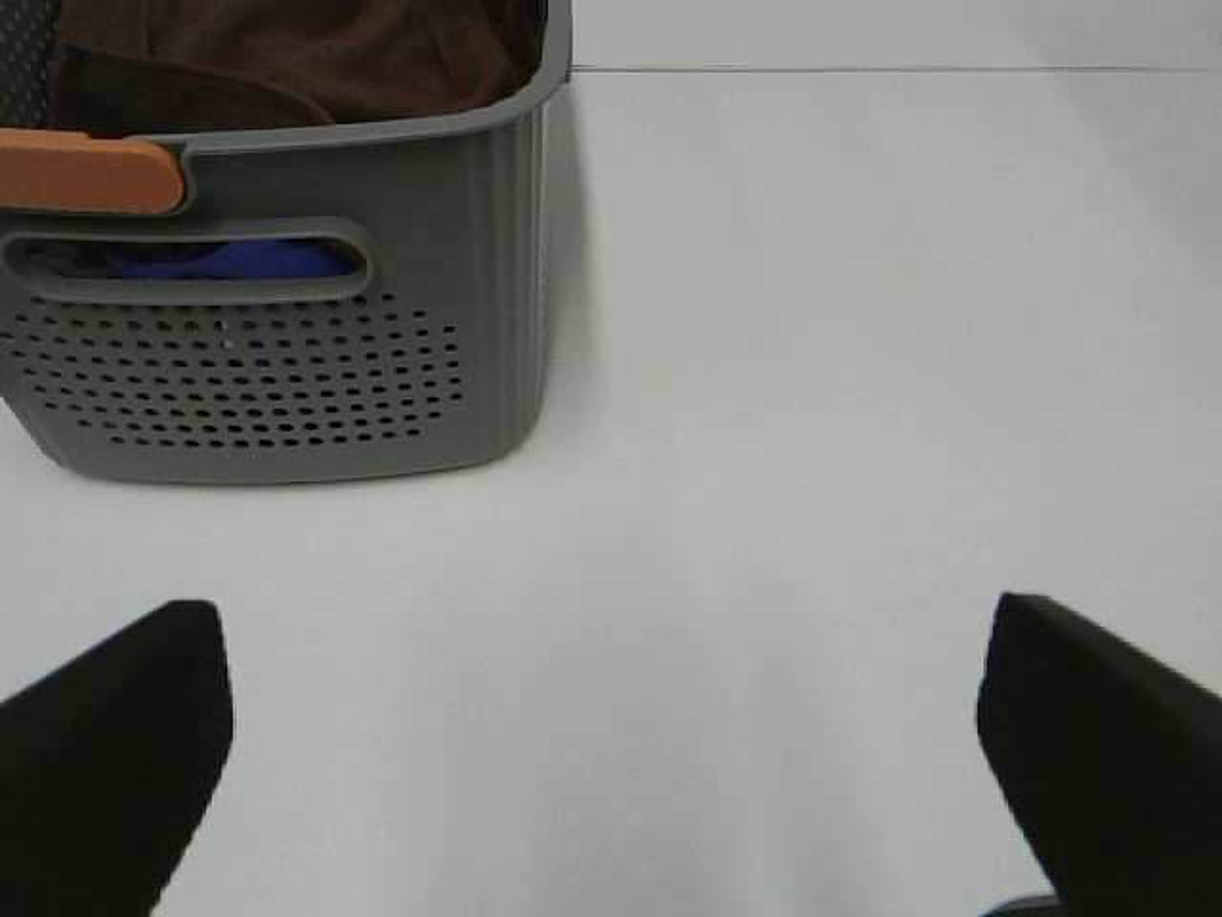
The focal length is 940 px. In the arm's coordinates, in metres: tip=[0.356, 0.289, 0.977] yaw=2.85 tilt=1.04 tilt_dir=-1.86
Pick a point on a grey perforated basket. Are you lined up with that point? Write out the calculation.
Grey perforated basket: at (289, 365)
Going straight down, the gripper lands: below the image
Gap right in the image ~ -0.118 m
Gap up in the image ~ 0.196 m
Image right, in the arm's axes = (cos(yaw), sin(yaw)) = (cos(2.85), sin(2.85)) = (-0.958, 0.287)
Image up, in the arm's axes = (-sin(yaw), cos(yaw)) = (-0.287, -0.958)
Move = gap right * image right + gap up * image up = -0.118 * (-0.958, 0.287) + 0.196 * (-0.287, -0.958) = (0.057, -0.222) m
Target = tip + move = (0.356, 0.289) + (0.057, -0.222) = (0.413, 0.067) m
Length of the move = sqrt(0.057**2 + (-0.222)**2) = 0.229 m
Lined up (within 0.02 m)? 0.229 >= 0.02, so no
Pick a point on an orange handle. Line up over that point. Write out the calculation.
Orange handle: at (86, 172)
Going straight down, the gripper lands: below the image
Gap right in the image ~ -0.155 m
Gap up in the image ~ 0.186 m
Image right, in the arm's axes = (cos(yaw), sin(yaw)) = (cos(2.85), sin(2.85)) = (-0.958, 0.287)
Image up, in the arm's axes = (-sin(yaw), cos(yaw)) = (-0.287, -0.958)
Move = gap right * image right + gap up * image up = -0.155 * (-0.958, 0.287) + 0.186 * (-0.287, -0.958) = (0.095, -0.223) m
Target = tip + move = (0.356, 0.289) + (0.095, -0.223) = (0.451, 0.066) m
Length of the move = sqrt(0.095**2 + (-0.223)**2) = 0.242 m
Lined up before moving (within 0.02 m)? 0.242 >= 0.02, so no
